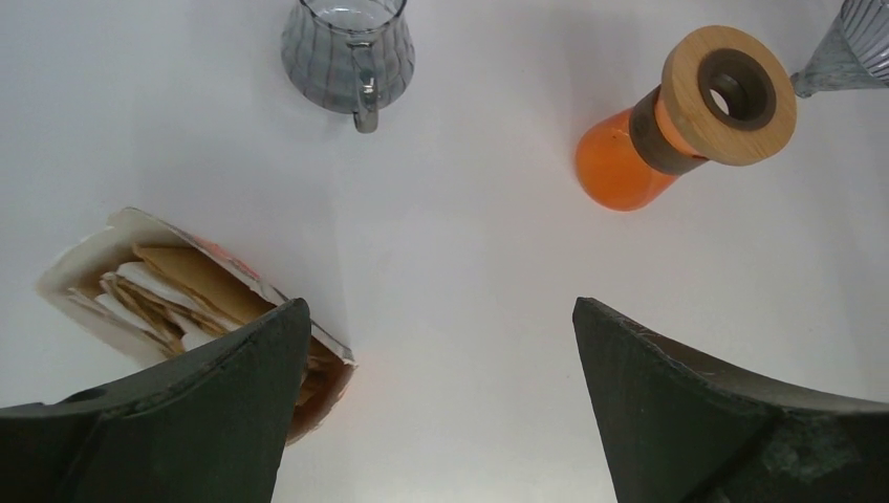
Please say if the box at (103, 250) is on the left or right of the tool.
left
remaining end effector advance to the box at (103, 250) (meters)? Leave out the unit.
0.056
